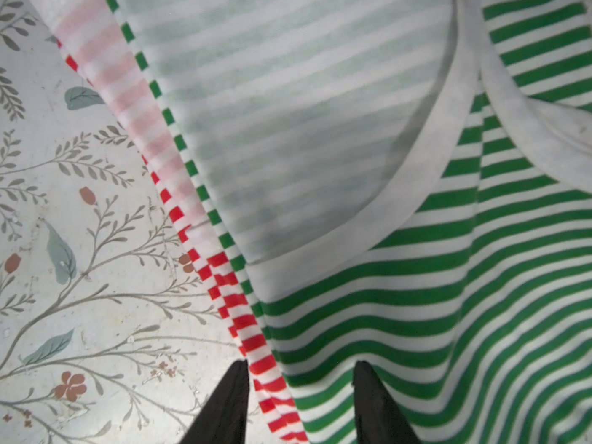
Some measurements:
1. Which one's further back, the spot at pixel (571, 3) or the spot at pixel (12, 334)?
The farther one is the spot at pixel (12, 334).
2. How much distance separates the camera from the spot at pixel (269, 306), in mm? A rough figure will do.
104 millimeters.
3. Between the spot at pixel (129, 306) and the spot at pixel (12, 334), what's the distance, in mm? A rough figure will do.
That's roughly 60 millimeters.
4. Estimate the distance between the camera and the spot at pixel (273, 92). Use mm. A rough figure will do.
It's roughly 101 millimeters from the lens.
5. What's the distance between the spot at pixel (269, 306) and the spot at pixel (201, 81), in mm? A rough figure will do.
That's roughly 78 millimeters.
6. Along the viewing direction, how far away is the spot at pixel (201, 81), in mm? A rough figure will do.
I'd estimate 101 millimeters.
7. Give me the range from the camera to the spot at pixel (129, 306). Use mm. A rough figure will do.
157 millimeters.
